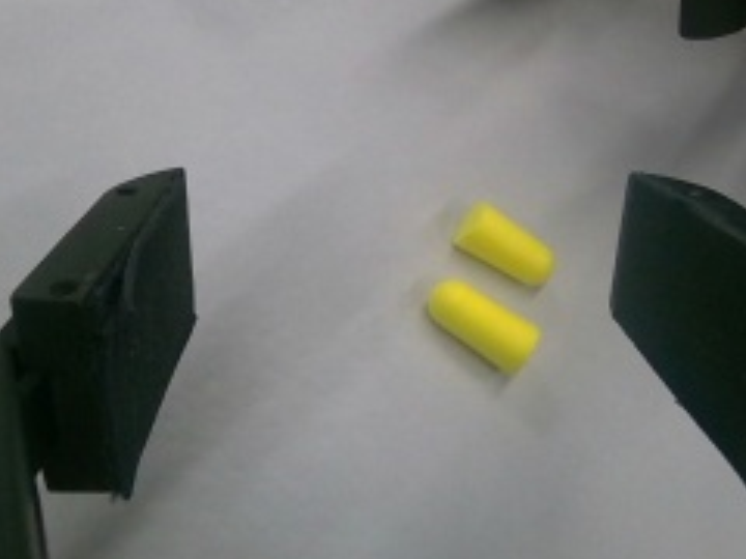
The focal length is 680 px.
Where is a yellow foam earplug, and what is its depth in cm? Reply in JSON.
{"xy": [489, 327], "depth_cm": 14.9}
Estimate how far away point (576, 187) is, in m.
0.194
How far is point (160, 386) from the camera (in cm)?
8.7
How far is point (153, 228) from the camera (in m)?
0.087
